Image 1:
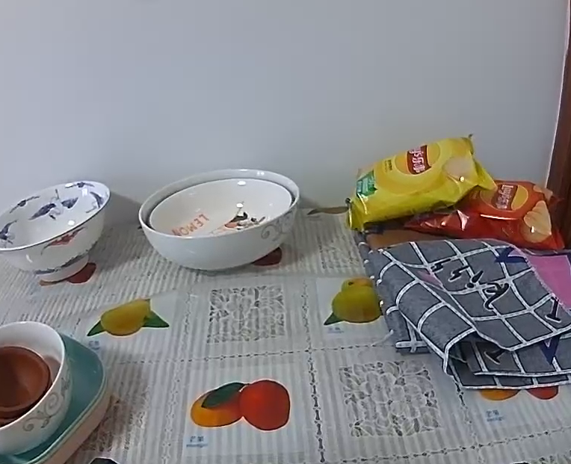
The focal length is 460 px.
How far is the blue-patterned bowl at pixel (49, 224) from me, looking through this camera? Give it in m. about 0.617 metres
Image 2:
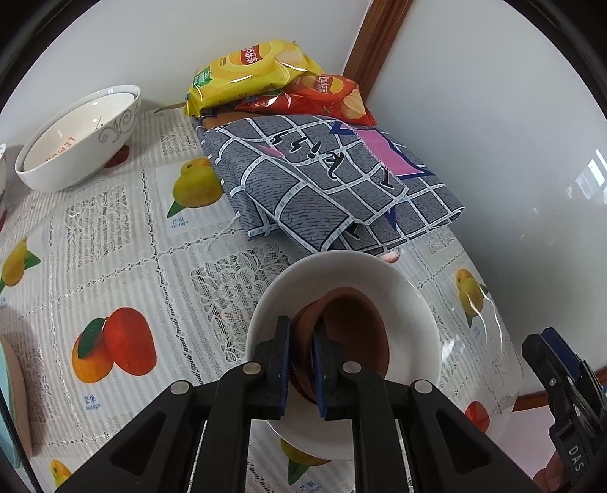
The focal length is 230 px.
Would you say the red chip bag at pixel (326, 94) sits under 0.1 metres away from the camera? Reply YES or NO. NO
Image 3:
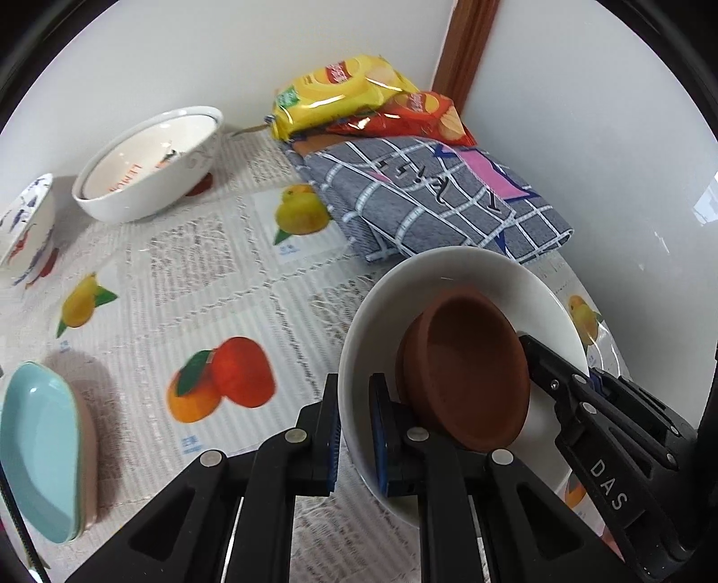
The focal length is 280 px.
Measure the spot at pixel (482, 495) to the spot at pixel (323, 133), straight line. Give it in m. about 0.395 metres
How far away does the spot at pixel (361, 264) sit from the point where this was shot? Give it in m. about 0.229 metres
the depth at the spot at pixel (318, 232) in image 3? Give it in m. about 0.242 metres
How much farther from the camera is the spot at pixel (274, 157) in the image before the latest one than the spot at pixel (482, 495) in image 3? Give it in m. 0.120 metres
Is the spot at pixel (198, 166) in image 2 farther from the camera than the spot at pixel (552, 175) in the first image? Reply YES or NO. NO
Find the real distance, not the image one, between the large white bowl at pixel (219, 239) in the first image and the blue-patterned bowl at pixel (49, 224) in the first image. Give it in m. about 0.312 metres
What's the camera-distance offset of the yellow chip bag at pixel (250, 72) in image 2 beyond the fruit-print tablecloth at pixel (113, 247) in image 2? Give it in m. about 0.060 metres
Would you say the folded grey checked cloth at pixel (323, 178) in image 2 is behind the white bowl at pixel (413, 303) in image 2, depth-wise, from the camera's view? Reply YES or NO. YES
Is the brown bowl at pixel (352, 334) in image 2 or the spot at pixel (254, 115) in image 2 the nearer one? the brown bowl at pixel (352, 334) in image 2
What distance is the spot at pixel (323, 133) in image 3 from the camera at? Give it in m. about 0.314 metres
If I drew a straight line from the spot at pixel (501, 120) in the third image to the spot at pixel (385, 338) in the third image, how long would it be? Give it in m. about 0.517 metres
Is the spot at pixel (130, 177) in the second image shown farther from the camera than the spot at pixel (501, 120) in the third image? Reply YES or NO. NO
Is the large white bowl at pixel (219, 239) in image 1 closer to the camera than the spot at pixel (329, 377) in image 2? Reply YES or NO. NO
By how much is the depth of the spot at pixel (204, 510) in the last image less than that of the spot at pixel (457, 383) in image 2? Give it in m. 0.132 metres
